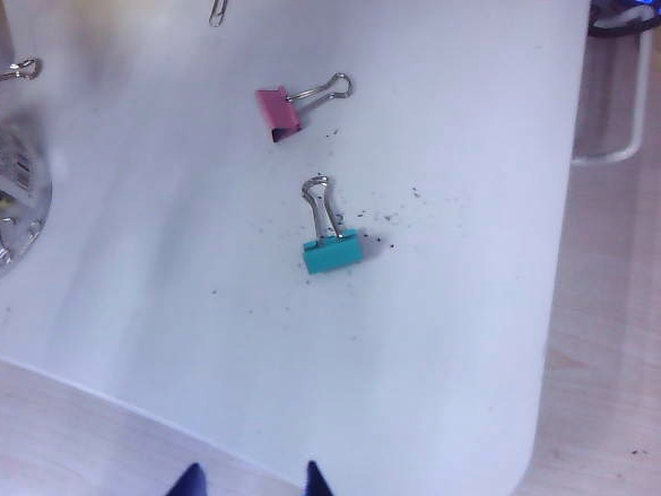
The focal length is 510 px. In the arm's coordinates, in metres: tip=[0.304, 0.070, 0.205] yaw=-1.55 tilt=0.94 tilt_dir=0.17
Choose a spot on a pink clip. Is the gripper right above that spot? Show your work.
Pink clip: at (275, 102)
Spot straight below the gripper: (346, 471)
Error right in the image: about -0.033 m
Error up in the image: about 0.175 m
Image right, in the arm's axes = (cos(yaw), sin(yaw)) = (cos(-1.55), sin(-1.55)) = (0.021, -1.000)
Image up, in the arm's axes = (-sin(yaw), cos(yaw)) = (1.000, 0.021)
Move = error right * image right + error up * image up = -0.033 * (0.021, -1.000) + 0.175 * (1.000, 0.021) = (0.174, 0.037) m
New position = tip + move = (0.304, 0.070) + (0.174, 0.037) = (0.478, 0.107) m
Length of the move = sqrt(0.174^2 + 0.037^2) = 0.178 m
Lined up (within 0.02 m)? 0.178 >= 0.02, so no
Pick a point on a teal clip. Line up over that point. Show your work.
Teal clip: at (328, 253)
Spot straight below the gripper: (346, 471)
Error right in the image: about -0.005 m
Error up in the image: about 0.090 m
Image right, in the arm's axes = (cos(yaw), sin(yaw)) = (cos(-1.55), sin(-1.55)) = (0.021, -1.000)
Image up, in the arm's axes = (-sin(yaw), cos(yaw)) = (1.000, 0.021)
Move = error right * image right + error up * image up = -0.005 * (0.021, -1.000) + 0.090 * (1.000, 0.021) = (0.090, 0.007) m
New position = tip + move = (0.304, 0.070) + (0.090, 0.007) = (0.394, 0.077) m
Length of the move = sqrt(0.090^2 + 0.007^2) = 0.090 m
Lined up to begin with (within 0.02 m)? 0.090 >= 0.02, so no
